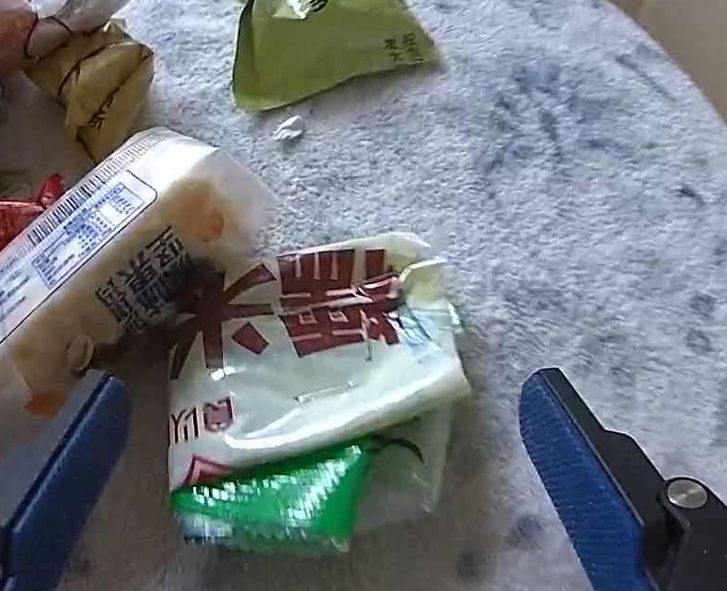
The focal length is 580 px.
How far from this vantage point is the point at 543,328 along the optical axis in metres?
0.158

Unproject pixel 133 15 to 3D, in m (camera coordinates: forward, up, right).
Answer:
(0.215, 0.120, -0.099)

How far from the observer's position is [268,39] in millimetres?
185

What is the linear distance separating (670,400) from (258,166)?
0.146m

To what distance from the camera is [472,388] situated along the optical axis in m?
0.150

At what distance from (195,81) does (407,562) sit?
0.573ft

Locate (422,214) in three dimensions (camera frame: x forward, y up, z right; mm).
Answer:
(173, 24, 18)

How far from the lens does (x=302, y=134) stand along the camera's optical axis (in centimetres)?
18.6

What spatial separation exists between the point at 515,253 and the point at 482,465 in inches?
2.48

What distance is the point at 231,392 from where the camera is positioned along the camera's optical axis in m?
0.127

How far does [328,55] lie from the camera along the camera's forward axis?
0.620ft

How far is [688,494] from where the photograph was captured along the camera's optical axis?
7.4cm

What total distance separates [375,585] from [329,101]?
0.502ft

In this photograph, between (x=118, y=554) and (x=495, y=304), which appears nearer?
(x=118, y=554)

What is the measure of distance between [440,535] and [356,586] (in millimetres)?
24

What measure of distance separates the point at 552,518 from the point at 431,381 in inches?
2.07

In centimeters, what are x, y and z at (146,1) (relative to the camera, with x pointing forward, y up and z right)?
(22.1, 12.9, -9.6)

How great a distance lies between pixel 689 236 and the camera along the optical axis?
17.1cm

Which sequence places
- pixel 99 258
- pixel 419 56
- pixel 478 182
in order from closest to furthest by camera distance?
pixel 99 258, pixel 478 182, pixel 419 56

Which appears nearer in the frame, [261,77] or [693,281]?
[693,281]

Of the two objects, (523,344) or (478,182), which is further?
(478,182)

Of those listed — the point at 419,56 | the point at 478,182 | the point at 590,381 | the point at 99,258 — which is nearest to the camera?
the point at 99,258

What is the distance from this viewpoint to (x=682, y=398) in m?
0.148
